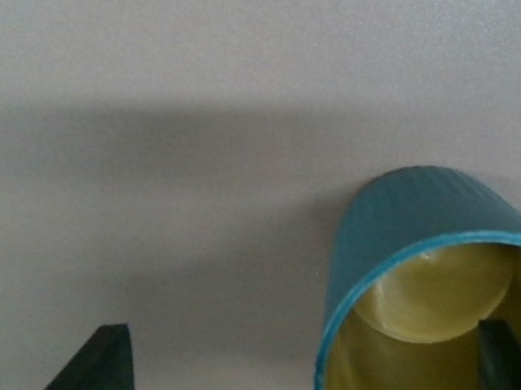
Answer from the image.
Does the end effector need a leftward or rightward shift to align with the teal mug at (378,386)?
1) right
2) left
1
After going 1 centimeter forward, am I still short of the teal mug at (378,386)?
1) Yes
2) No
1
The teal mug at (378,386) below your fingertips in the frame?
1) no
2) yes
2
